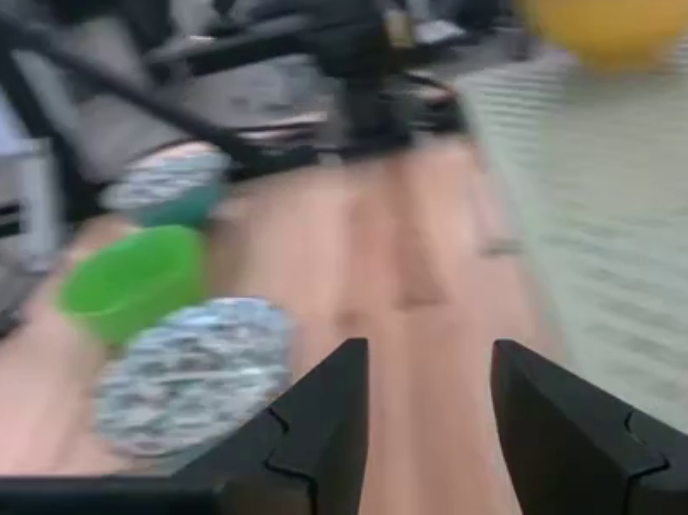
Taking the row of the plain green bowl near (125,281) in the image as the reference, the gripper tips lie below it.
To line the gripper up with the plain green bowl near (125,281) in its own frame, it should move 23.3 cm to the left and 13.0 cm down.
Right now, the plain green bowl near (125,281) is 44.8 cm from the gripper tips.
